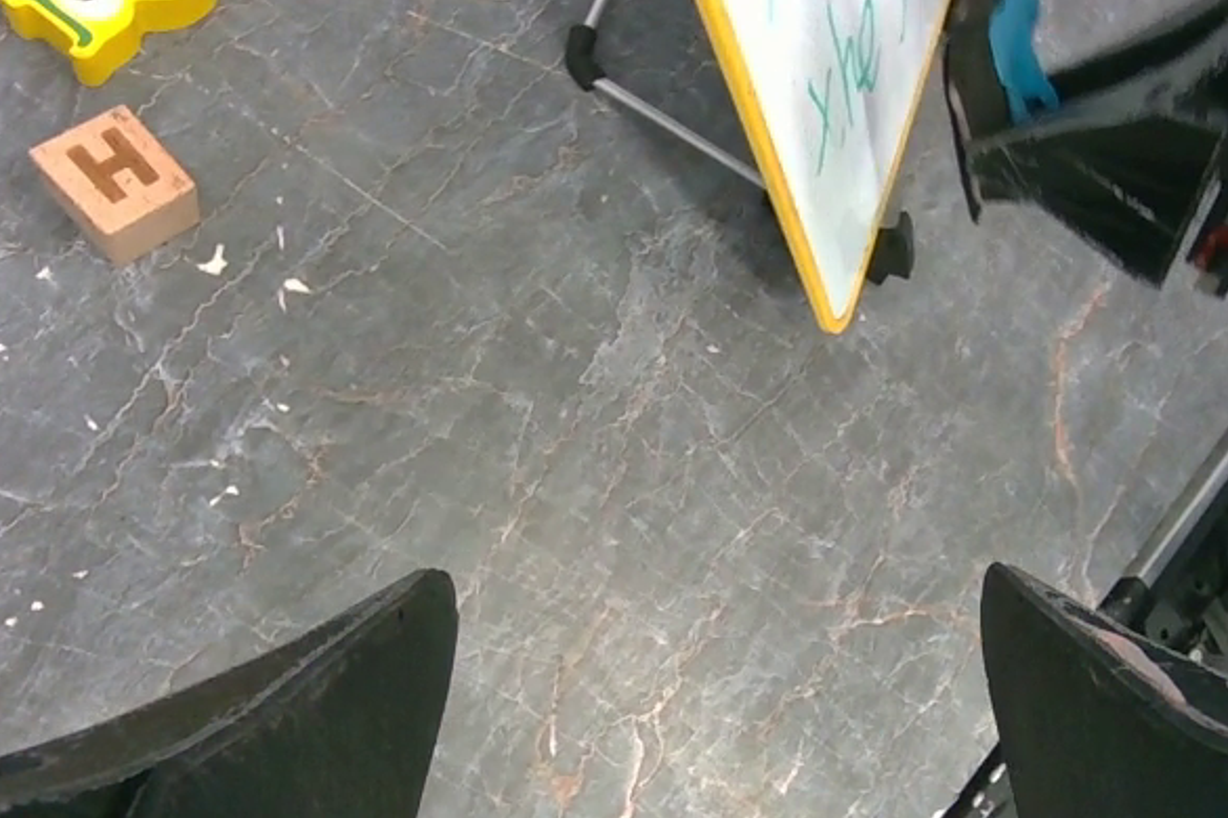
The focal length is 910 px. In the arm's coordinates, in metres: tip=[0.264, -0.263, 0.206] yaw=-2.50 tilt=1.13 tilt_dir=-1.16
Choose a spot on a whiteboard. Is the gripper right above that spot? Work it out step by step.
Whiteboard: at (826, 34)
Spot straight below the gripper: (483, 625)
Gap right in the picture ~ 0.084 m
Gap up in the picture ~ 0.191 m
Picture right, in the arm's axes = (cos(yaw), sin(yaw)) = (cos(-2.50), sin(-2.50)) = (-0.801, -0.598)
Picture up, in the arm's axes = (-sin(yaw), cos(yaw)) = (0.598, -0.801)
Move = gap right * picture right + gap up * picture up = 0.084 * (-0.801, -0.598) + 0.191 * (0.598, -0.801) = (0.047, -0.203) m
Goal = tip + move = (0.264, -0.263) + (0.047, -0.203) = (0.311, -0.466) m
Distance to move = sqrt(0.047**2 + (-0.203)**2) = 0.208 m
Lined up (within 0.02 m)? 0.208 >= 0.02, so no
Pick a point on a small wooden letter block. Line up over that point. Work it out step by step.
Small wooden letter block: at (120, 185)
Spot straight below the gripper: (483, 625)
Gap right in the picture ~ -0.117 m
Gap up in the picture ~ 0.125 m
Picture right, in the arm's axes = (cos(yaw), sin(yaw)) = (cos(-2.50), sin(-2.50)) = (-0.801, -0.598)
Picture up, in the arm's axes = (-sin(yaw), cos(yaw)) = (0.598, -0.801)
Move = gap right * picture right + gap up * picture up = -0.117 * (-0.801, -0.598) + 0.125 * (0.598, -0.801) = (0.168, -0.030) m
Goal = tip + move = (0.264, -0.263) + (0.168, -0.030) = (0.432, -0.293) m
Distance to move = sqrt(0.168**2 + (-0.030)**2) = 0.171 m
Lined up before the move (within 0.02 m)? 0.171 >= 0.02, so no
